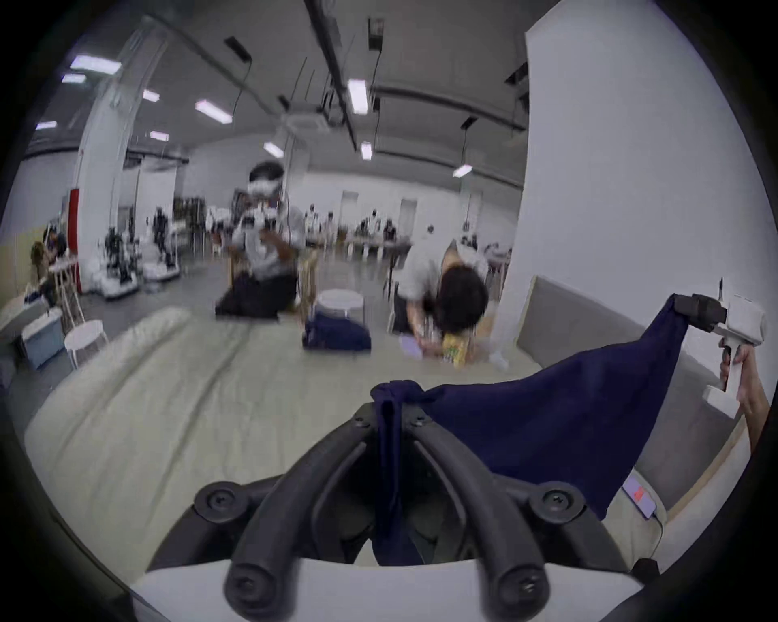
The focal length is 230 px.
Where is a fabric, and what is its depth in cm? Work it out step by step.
Location: (325, 333)
Edge pixels: (305, 330), (369, 333)
Size in pixels = sqrt((369 - 305)**2 + (333 - 330)**2) = 64 px
Real size ~ 24.4 cm
Distance = focal length * real size / size in pixels = 230 * 24.4 / 64 = 87.7 cm
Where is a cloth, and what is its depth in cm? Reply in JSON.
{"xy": [249, 297], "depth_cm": 103.8}
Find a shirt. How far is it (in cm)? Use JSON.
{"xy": [419, 277], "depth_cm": 101.8}
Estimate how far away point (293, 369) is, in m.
0.687
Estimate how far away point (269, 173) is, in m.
1.043
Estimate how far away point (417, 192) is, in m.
8.464
